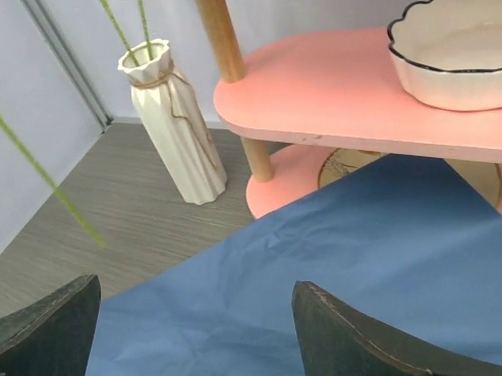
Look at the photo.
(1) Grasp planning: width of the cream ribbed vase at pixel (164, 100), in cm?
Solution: ~7.6 cm
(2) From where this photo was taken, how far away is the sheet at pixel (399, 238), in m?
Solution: ~0.427 m
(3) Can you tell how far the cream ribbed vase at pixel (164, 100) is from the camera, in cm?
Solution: ~49.8 cm
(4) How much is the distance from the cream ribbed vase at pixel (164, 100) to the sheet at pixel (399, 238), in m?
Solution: ~0.320 m
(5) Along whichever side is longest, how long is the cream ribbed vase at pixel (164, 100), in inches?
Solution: ~9.6 in
